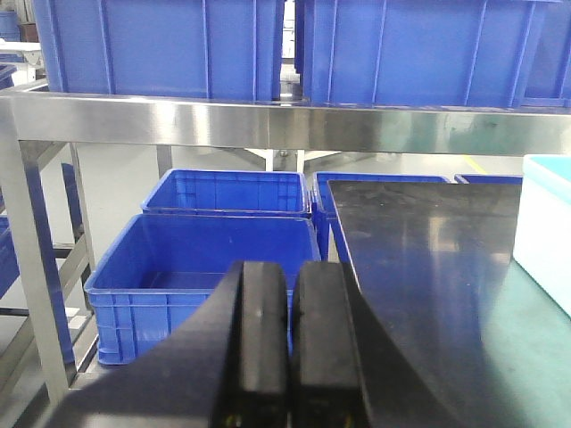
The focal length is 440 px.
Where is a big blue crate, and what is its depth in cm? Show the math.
Position in the image: (163, 267)
Edge pixels: (93, 306), (289, 218)
Apparent size = sqrt((289 - 93)^2 + (306 - 218)^2) = 215 px
Real size ≈ 47.8 cm
Depth = focal length * real size / apparent size = 440 * 47.8 / 215 = 97.8 cm
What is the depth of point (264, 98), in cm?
62.9
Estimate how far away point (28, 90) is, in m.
0.622
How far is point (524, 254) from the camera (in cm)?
41.0
